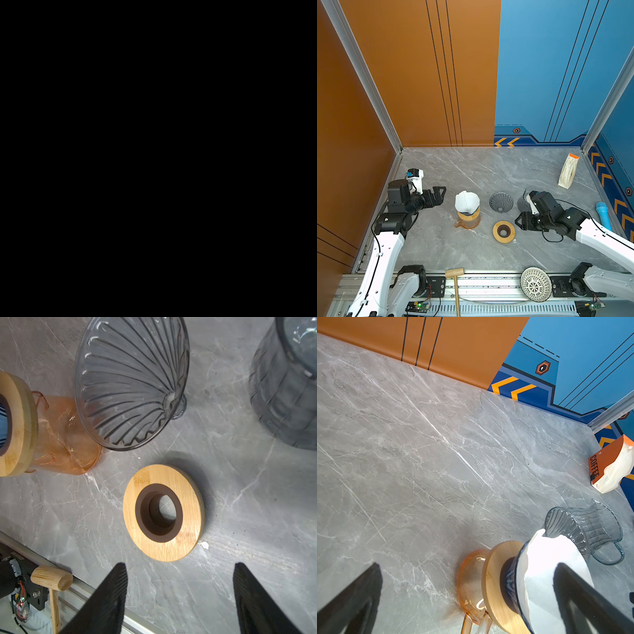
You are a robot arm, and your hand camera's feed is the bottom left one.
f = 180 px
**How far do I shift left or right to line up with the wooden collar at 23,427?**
Estimate: 0.145 meters to the left.

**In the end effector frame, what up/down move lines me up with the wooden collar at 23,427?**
A correction of 0.047 meters up.

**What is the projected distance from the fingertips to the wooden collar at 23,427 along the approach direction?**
About 0.104 meters, forward only.

